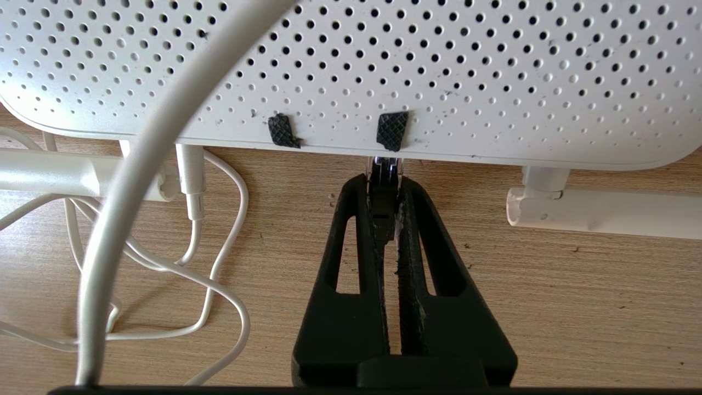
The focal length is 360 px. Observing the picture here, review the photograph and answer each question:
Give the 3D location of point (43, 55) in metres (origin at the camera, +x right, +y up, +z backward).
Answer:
(-0.089, 0.043, -0.102)

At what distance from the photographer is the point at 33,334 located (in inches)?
7.43

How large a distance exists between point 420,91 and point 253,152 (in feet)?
0.251

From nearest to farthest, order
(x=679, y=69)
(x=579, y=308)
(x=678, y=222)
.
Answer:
1. (x=679, y=69)
2. (x=678, y=222)
3. (x=579, y=308)

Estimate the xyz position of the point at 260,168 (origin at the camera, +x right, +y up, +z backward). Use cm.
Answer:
(-3.8, 1.5, -14.9)

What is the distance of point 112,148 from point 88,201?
2.5 centimetres

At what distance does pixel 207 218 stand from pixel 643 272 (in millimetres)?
202

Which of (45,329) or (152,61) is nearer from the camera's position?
(152,61)

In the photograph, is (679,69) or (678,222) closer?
(679,69)

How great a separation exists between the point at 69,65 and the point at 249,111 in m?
0.053

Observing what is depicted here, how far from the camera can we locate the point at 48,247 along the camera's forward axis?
17.6 centimetres

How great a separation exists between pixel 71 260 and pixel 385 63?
18.4 cm

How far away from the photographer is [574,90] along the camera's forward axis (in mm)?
97

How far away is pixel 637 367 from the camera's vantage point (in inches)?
7.15

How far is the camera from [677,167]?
0.452 feet

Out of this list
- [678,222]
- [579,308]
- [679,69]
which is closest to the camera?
[679,69]

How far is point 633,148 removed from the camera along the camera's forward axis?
0.101 meters

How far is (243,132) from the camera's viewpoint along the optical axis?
107 mm

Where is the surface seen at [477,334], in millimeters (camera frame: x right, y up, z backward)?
(26, -27, -73)

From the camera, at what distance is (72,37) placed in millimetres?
100

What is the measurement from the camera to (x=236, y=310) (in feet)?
0.598

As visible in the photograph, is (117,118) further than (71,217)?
No

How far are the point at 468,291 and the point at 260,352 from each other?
13.7 cm
